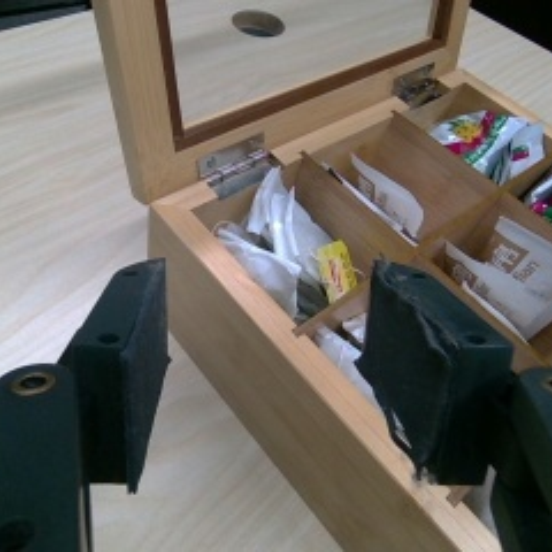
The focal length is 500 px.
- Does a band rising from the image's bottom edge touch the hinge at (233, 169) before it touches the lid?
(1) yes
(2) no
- 1
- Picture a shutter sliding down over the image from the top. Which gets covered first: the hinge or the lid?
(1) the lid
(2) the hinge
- 1
